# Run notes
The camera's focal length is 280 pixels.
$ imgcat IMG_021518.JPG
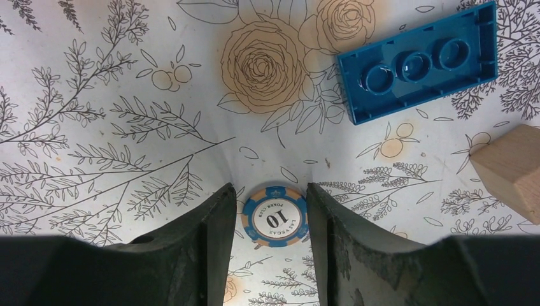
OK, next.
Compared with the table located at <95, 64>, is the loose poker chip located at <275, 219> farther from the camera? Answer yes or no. Yes.
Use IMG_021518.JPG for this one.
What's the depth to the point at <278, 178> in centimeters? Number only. 15.0
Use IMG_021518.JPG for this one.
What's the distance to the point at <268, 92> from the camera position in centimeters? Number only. 13.2
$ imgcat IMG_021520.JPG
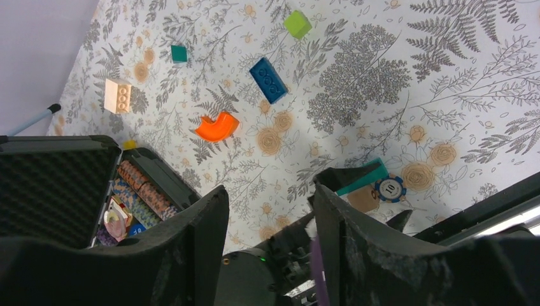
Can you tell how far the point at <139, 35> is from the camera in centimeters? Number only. 53.3
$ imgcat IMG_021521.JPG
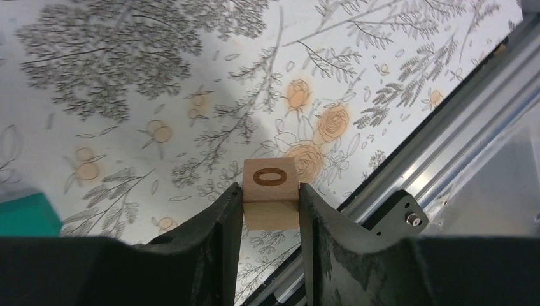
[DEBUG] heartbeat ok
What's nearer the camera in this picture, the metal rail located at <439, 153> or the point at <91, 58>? point at <91, 58>
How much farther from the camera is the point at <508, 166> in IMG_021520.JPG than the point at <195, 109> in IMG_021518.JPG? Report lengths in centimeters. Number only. 17.6
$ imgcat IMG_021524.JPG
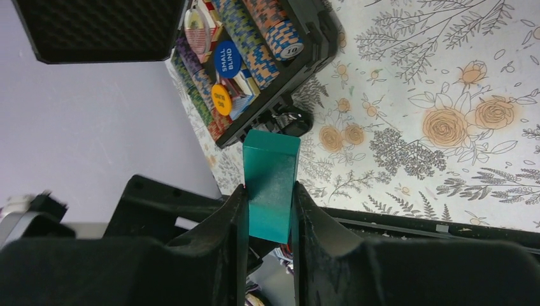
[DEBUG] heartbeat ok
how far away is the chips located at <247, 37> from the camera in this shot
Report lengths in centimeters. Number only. 33.1
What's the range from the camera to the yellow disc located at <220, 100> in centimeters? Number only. 42.0
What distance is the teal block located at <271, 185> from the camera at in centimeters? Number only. 13.9
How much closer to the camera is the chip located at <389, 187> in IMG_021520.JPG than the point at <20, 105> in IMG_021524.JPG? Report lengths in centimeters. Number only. 23.3
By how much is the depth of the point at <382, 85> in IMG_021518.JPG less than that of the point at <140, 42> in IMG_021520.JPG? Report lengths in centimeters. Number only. 41.4
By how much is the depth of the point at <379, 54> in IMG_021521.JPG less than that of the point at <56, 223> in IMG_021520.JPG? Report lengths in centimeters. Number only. 38.2
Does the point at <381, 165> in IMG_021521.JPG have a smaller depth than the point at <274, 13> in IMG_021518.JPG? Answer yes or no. No.
